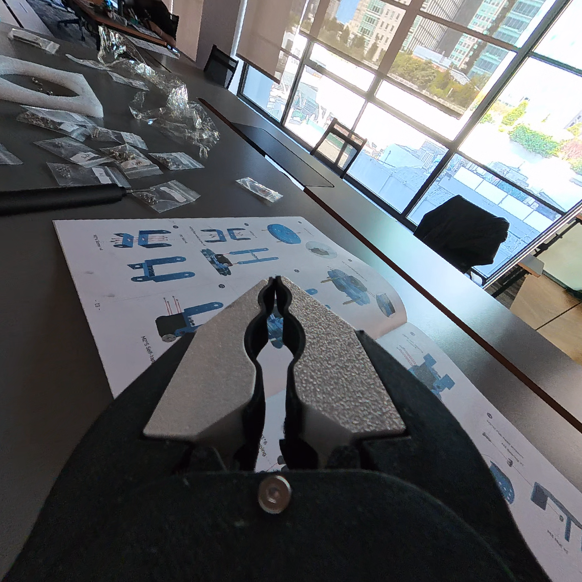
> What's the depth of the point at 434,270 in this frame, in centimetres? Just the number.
46.0
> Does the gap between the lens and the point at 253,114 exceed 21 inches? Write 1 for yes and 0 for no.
1
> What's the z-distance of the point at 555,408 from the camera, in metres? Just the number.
0.322
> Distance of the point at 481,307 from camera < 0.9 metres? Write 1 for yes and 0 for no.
1
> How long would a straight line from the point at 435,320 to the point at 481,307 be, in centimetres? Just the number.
13.7
